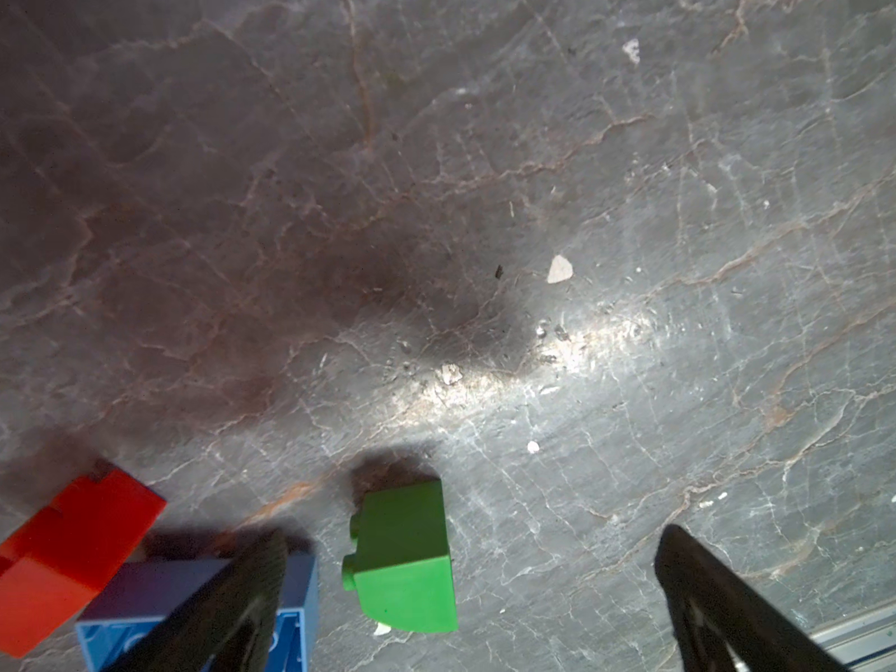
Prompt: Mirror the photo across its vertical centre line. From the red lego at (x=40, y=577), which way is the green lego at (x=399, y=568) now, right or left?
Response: left

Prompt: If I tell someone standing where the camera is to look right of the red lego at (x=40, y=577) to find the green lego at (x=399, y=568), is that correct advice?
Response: yes

